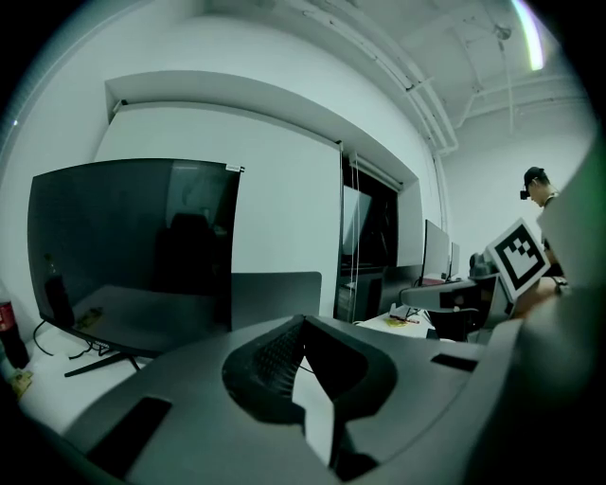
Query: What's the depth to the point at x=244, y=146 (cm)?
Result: ~53.0 cm
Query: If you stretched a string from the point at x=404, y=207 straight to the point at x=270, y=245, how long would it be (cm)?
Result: ~131.1 cm
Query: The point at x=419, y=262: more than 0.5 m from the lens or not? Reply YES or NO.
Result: YES
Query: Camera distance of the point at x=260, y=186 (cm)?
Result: ~56.5 cm
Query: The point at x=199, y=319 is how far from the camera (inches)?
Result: ~7.9 in
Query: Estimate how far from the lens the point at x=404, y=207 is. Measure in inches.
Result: ~46.4 in
